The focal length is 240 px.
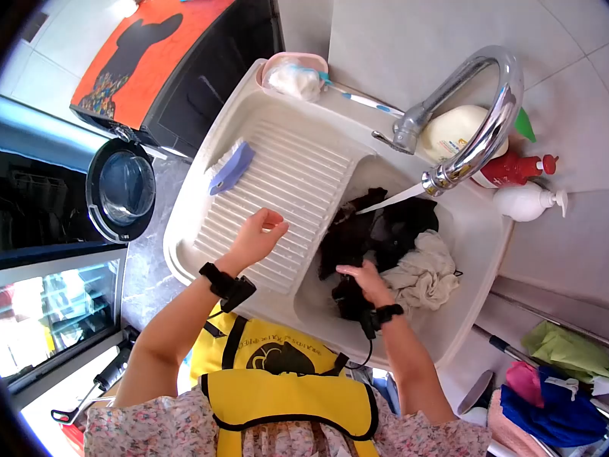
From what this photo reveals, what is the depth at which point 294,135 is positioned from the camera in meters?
0.530

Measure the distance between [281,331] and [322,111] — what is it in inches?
19.48

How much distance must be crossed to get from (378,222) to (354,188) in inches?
4.75

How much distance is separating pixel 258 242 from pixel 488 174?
1.558ft

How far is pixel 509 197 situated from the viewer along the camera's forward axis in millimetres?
372

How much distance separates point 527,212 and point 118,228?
1.326 m

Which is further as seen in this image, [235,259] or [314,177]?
[314,177]

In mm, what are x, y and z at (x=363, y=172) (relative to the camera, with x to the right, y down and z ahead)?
(167, -161, 645)

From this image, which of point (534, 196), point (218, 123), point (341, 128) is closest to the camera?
point (534, 196)

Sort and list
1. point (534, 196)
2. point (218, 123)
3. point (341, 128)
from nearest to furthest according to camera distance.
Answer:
point (534, 196) < point (218, 123) < point (341, 128)

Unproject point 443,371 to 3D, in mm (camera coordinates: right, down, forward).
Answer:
(390, 423, 496)

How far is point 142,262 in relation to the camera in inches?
49.17

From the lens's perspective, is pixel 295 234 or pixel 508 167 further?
pixel 295 234

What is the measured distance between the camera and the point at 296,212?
52.3 cm

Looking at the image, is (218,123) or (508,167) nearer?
(508,167)

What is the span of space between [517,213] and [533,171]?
148 millimetres

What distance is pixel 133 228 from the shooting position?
2.724 feet

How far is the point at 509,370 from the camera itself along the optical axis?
0.287 metres

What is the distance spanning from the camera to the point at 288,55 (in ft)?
1.351

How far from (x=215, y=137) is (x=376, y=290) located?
487mm

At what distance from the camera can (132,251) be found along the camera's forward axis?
1262mm

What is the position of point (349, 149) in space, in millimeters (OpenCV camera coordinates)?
(106, -190, 533)

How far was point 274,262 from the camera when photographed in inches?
20.16
